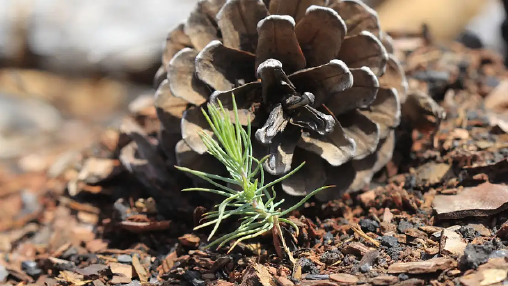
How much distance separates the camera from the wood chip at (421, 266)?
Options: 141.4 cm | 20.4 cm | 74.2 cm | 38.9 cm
20.4 cm

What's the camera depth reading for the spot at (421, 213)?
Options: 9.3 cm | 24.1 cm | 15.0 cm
24.1 cm

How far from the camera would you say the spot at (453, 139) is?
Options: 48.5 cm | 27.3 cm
27.3 cm

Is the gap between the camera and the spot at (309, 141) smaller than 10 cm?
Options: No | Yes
No

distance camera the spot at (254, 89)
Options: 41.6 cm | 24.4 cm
24.4 cm

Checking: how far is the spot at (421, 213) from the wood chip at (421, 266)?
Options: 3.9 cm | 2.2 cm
3.9 cm

